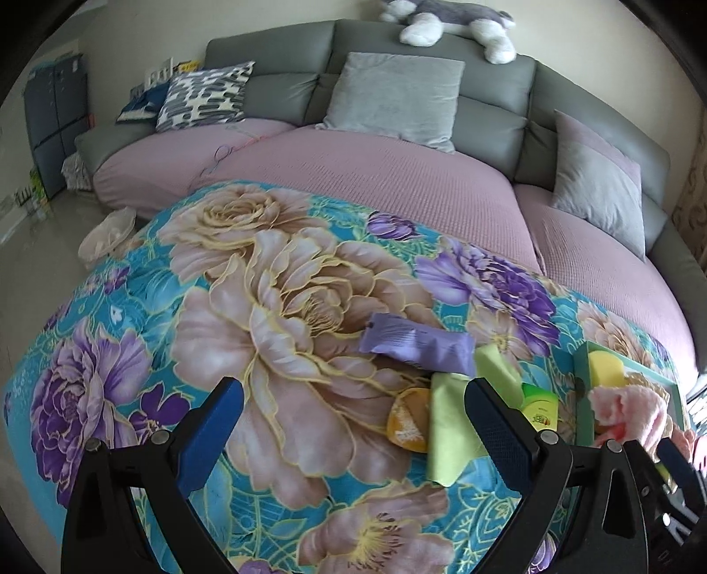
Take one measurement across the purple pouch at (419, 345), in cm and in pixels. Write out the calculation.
True span ≈ 3.5 cm
Edge pixels: (415, 366), (425, 324)
Span in the image = √((425 - 415)² + (366 - 324)²) = 43 px
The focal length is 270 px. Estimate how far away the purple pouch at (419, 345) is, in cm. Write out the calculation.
Distance = focal length · true span / span in the image = 270 · 3.5 / 43 = 22.0 cm
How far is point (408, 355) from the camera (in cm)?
21.0
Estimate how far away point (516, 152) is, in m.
0.681
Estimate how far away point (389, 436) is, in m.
0.178
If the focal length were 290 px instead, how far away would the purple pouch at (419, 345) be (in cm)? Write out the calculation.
Distance = focal length · true span / span in the image = 290 · 3.5 / 43 = 23.6 cm
